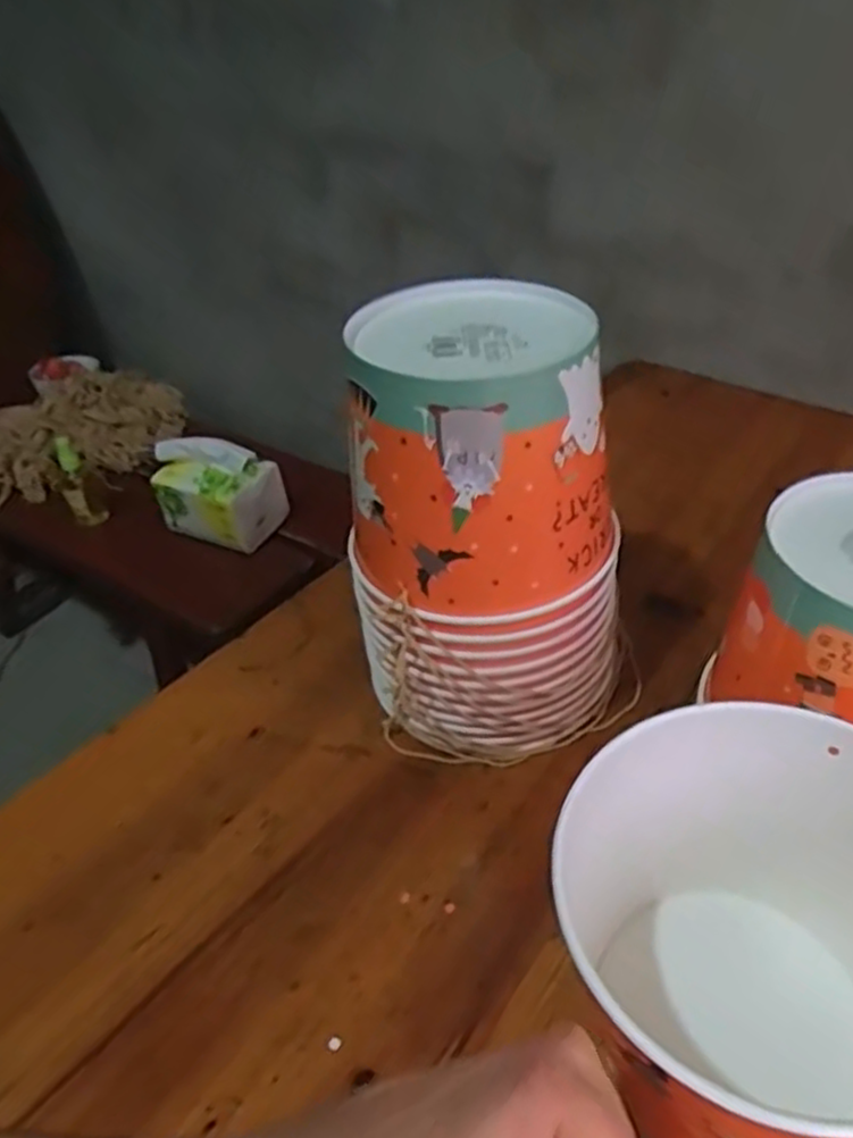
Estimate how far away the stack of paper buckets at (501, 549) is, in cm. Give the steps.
Edge pixels: (477, 278), (489, 762)
Actual size ≈ 28.8 cm
Size in pixels = sqrt((489 - 477)^2 + (762 - 278)^2) = 484 px
Focal length ≈ 800 px
Distance from the camera = focal length * actual size / size in pixels = 800 * 28.8 / 484 = 47.6 cm
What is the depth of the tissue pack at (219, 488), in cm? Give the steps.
Edge pixels: (154, 495), (287, 495)
Actual size ≈ 16.8 cm
Size in pixels = 287 - 154 = 133 px
Distance from the camera = focal length * actual size / size in pixels = 800 * 16.8 / 133 = 101.1 cm
